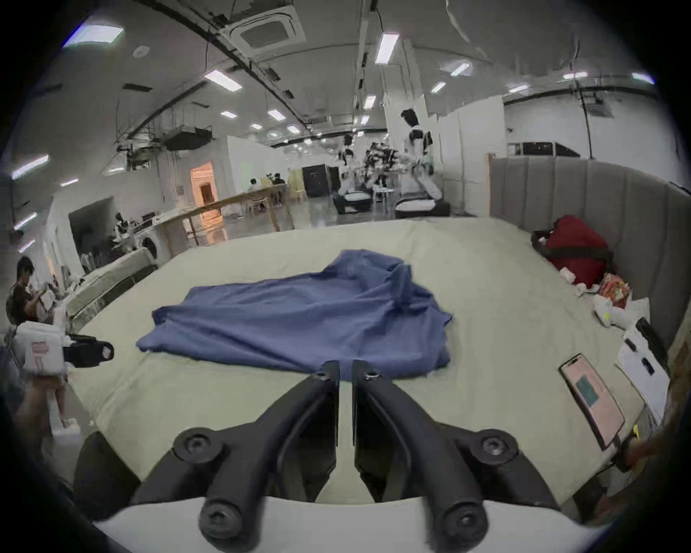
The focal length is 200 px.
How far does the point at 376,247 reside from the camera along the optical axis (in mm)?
678

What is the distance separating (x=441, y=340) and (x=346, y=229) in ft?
2.54

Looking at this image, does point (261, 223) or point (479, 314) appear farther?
point (261, 223)

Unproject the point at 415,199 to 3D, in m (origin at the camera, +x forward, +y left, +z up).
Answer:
(2.385, -0.893, 0.989)

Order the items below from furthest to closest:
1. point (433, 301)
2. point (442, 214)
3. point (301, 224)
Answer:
point (301, 224)
point (442, 214)
point (433, 301)

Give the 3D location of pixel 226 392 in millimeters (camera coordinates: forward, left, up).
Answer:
(228, 170, -165)

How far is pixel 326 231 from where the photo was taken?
0.97 m

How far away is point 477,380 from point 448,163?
3881 millimetres

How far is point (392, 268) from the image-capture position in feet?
1.43

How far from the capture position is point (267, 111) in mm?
5145

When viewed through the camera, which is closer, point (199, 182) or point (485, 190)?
point (485, 190)

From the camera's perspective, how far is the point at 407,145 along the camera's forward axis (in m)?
2.09

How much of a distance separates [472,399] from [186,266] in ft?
3.87

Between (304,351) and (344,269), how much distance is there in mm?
234

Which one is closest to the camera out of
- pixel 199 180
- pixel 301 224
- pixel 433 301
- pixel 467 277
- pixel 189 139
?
pixel 433 301

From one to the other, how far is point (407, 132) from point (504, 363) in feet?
8.55

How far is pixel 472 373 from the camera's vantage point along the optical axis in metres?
0.22

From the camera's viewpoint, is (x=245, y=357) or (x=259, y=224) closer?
(x=245, y=357)

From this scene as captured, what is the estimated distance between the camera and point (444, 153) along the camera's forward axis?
3.03 metres

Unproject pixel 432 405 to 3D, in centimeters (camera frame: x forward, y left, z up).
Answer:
(19.5, -10.1, -15.0)

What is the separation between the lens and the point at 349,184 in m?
3.63

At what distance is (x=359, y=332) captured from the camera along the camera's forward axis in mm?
300

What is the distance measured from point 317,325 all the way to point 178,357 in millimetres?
286
